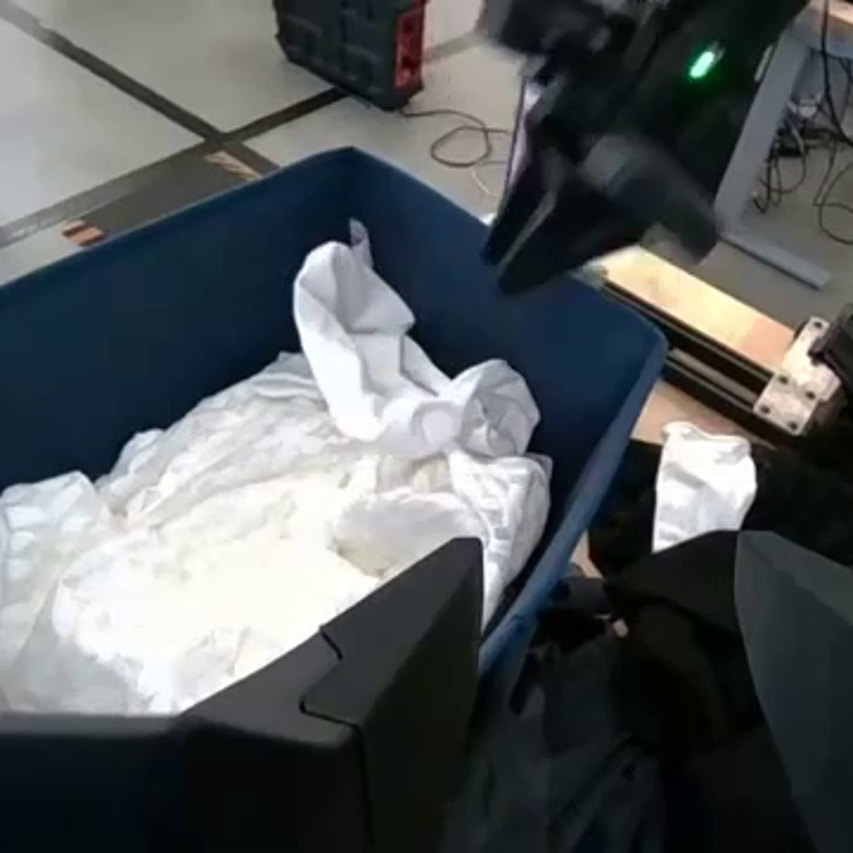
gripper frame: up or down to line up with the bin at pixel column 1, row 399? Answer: To aim directly at the bin at pixel column 1, row 399, the end effector must shift, in its own frame, down.
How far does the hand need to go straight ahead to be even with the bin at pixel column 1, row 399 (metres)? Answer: Counting only the direction the gripper points, the bin at pixel column 1, row 399 is ahead of the jaw tips by 0.269 m.
